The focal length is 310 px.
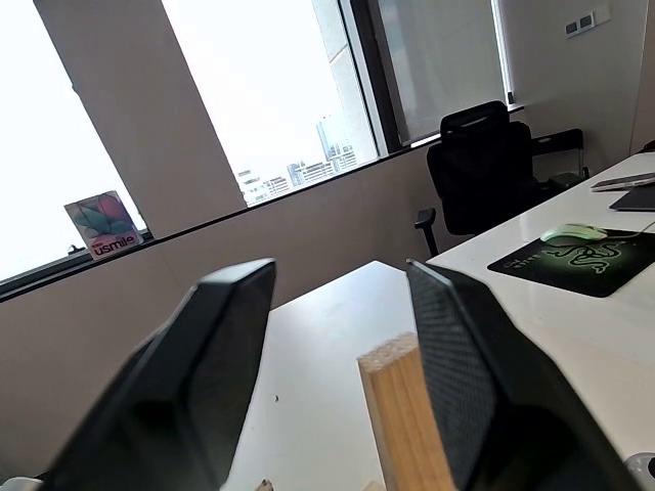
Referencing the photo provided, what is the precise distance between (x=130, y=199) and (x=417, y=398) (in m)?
1.868

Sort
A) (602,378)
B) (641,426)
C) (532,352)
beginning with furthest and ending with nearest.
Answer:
(602,378) → (641,426) → (532,352)

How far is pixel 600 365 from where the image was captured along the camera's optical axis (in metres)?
0.396

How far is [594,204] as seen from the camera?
875mm

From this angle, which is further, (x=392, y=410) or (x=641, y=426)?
(x=641, y=426)

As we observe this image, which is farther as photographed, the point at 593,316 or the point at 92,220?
the point at 92,220

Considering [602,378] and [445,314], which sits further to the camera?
[602,378]

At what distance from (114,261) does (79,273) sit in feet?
0.498

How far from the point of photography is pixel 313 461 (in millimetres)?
400

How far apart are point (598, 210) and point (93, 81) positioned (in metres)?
2.010

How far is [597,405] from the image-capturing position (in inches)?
13.74

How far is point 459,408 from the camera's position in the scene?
70 mm

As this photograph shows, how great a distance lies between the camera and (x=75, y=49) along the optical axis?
4.463 feet

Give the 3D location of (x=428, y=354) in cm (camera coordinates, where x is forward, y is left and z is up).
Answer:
(8.7, -2.7, -2.7)

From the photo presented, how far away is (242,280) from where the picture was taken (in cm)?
7.9

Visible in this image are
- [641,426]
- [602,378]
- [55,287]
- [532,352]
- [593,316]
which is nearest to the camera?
[532,352]

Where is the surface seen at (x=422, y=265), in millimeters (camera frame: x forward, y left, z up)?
(93, -27, -2)

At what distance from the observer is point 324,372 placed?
0.556 metres

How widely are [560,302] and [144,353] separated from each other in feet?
2.127

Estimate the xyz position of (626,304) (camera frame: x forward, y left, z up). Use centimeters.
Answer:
(48.5, -45.9, -7.1)

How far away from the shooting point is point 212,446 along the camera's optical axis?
0.215 ft

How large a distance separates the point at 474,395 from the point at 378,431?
4.67 inches

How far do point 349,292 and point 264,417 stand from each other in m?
0.405
